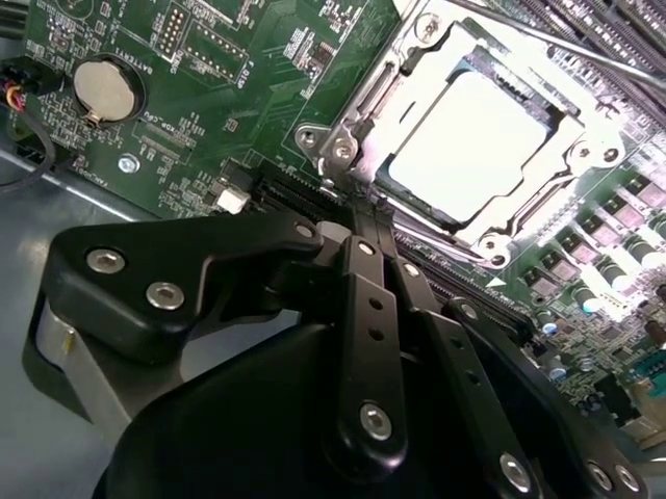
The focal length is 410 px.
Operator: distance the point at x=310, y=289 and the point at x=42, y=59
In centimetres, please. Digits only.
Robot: 12.2
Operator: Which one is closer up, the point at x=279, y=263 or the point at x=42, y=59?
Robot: point at x=279, y=263
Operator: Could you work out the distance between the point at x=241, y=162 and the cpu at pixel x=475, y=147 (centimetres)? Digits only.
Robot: 8.4
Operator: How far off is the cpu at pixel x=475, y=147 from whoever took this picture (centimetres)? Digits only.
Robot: 14.0
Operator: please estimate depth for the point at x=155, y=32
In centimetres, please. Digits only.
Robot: 13.2
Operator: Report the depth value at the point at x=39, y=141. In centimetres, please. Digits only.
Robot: 14.9
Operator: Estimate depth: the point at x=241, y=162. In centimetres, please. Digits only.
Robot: 15.5
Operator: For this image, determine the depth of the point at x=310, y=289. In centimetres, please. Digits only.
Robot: 11.1
